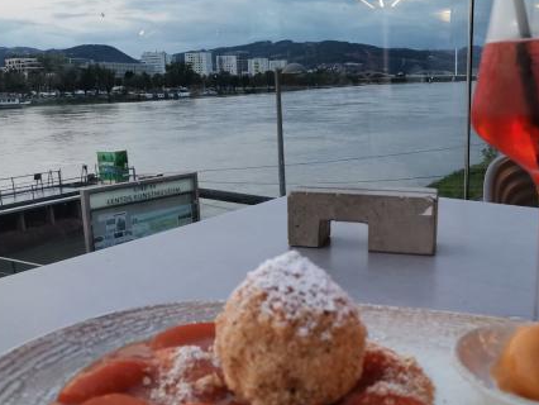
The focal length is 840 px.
Based on the photo, the length of the concrete block is estimated at 113 mm.
As the crow flies, the concrete block @ x=370, y=209 to the dessert dumpling @ x=290, y=337 is 274 mm.
